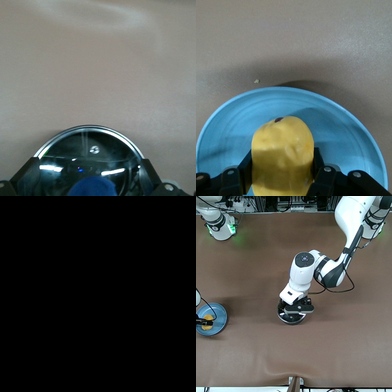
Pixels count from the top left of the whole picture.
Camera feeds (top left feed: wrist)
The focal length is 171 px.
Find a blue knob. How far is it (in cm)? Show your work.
Location: (91, 193)
Edges: (69, 191), (115, 191)
Size in the image = 115 - 69 = 46 px
Real size ≈ 5.2 cm
Distance from the camera = focal length × real size / size in the image = 171 × 5.2 / 46 = 19.3 cm
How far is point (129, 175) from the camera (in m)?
0.25
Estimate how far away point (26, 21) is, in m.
0.34
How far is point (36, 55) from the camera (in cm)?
32.8
